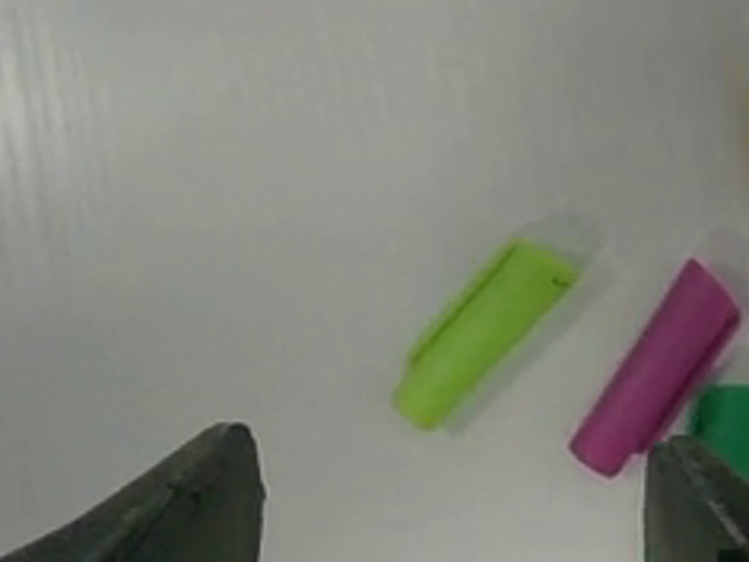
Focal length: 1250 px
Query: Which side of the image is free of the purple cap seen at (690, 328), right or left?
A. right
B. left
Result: B.
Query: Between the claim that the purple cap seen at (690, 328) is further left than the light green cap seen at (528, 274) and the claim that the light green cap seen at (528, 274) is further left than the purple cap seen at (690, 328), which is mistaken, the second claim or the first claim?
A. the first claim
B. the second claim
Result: A.
